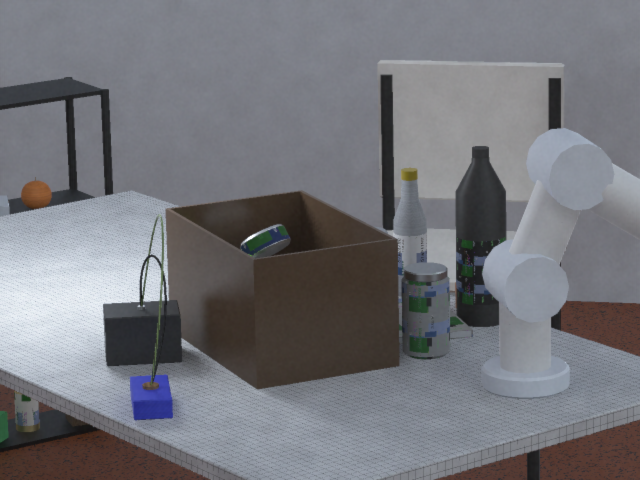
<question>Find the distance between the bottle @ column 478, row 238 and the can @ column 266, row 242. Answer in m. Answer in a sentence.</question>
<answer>I'd say 0.37 meters.</answer>
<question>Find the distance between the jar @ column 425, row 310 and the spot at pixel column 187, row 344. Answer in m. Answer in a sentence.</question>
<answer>I'd say 0.43 meters.</answer>
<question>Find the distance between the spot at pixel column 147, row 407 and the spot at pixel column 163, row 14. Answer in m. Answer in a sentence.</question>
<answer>I'd say 3.13 meters.</answer>
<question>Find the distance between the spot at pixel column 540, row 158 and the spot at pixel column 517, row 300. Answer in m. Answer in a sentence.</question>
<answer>I'd say 0.23 meters.</answer>
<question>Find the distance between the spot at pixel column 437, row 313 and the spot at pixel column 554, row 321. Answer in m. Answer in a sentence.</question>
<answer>I'd say 1.69 meters.</answer>
